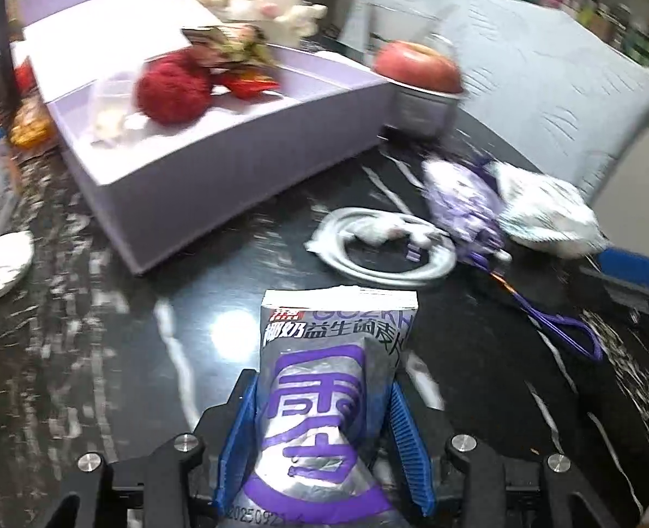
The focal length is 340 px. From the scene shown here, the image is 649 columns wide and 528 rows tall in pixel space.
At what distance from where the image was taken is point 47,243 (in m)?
0.170

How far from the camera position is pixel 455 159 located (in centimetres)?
27.2

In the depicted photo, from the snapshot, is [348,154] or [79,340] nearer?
[79,340]

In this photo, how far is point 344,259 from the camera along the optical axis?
0.546 ft

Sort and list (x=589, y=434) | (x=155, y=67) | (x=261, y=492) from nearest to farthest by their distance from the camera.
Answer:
1. (x=261, y=492)
2. (x=589, y=434)
3. (x=155, y=67)

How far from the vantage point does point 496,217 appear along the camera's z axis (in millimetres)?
177

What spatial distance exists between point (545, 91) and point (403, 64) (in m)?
0.304

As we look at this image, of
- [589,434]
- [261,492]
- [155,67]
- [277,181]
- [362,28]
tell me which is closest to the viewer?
[261,492]

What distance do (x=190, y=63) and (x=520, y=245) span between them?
0.327 metres

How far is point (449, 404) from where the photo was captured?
13.1 cm

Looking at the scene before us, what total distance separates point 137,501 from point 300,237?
154 millimetres

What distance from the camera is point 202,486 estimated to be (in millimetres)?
62

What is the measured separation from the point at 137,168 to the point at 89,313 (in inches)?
3.11

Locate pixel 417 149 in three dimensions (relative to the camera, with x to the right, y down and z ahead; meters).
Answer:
(0.081, -0.101, 0.274)

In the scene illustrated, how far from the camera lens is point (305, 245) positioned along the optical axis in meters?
0.185

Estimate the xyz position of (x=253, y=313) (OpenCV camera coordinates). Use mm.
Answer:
(-33, 23, 154)

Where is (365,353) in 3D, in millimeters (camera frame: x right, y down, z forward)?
(13, 27, 99)

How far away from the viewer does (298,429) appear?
0.074m

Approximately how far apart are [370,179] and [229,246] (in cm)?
11.2

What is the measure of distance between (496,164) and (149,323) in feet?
0.868

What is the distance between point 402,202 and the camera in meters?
0.220

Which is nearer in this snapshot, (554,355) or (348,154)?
(554,355)
